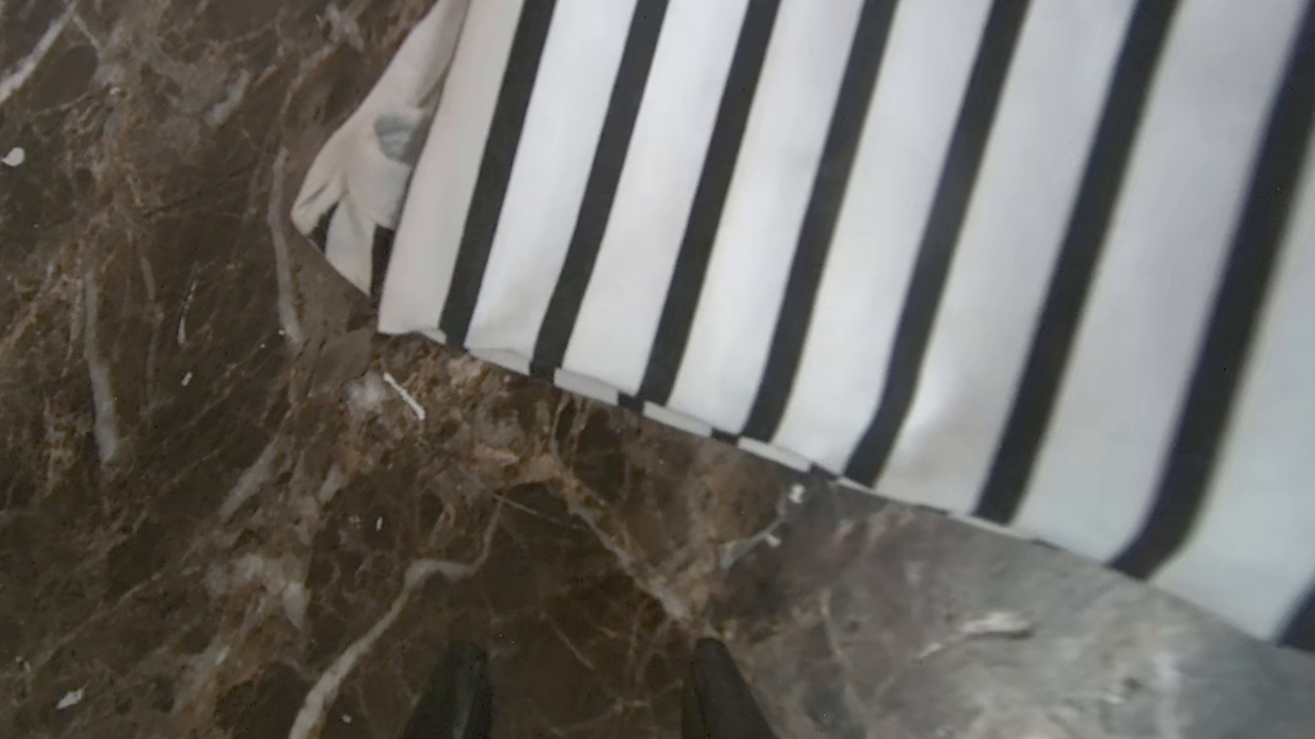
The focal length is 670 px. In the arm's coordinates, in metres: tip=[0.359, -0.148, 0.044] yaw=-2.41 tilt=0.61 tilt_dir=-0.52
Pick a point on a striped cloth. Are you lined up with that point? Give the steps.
Striped cloth: pixel (952, 114)
Going straight down, the gripper lands at: (622, 598)
Error right in the image ~ 0.057 m
Error up in the image ~ 0.077 m
Image right, in the arm's axes = (cos(yaw), sin(yaw)) = (cos(-2.41), sin(-2.41)) = (-0.744, -0.668)
Image up, in the arm's axes = (-sin(yaw), cos(yaw)) = (0.668, -0.744)
Move = error right * image right + error up * image up = 0.057 * (-0.744, -0.668) + 0.077 * (0.668, -0.744) = (0.009, -0.095) m
New position = tip + move = (0.359, -0.148) + (0.009, -0.095) = (0.368, -0.243) m
Length of the move = sqrt(0.009**2 + (-0.095)**2) = 0.095 m
Lined up (within 0.02 m)? 0.095 >= 0.02, so no
